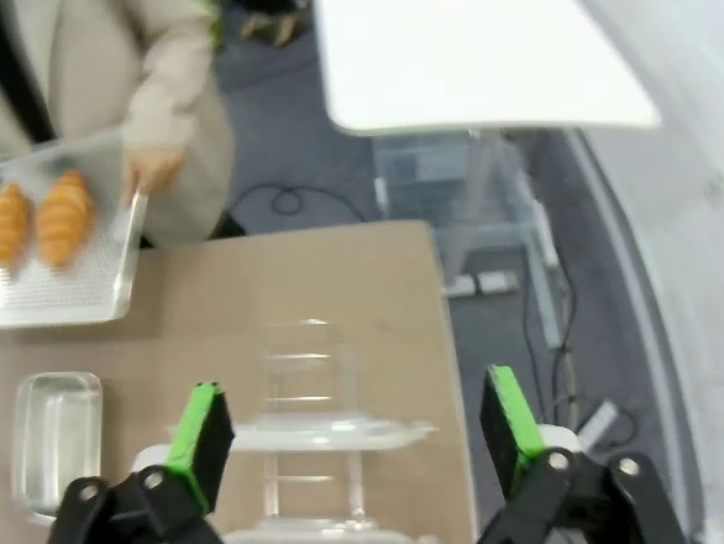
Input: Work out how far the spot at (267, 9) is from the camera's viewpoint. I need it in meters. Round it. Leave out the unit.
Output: 2.23
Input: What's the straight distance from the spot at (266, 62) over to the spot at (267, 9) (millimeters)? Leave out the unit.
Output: 354
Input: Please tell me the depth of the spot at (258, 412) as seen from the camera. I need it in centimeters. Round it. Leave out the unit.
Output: 49
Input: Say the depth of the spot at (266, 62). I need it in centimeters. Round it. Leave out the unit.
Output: 225
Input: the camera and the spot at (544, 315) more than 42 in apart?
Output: yes
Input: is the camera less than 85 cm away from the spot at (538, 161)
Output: no
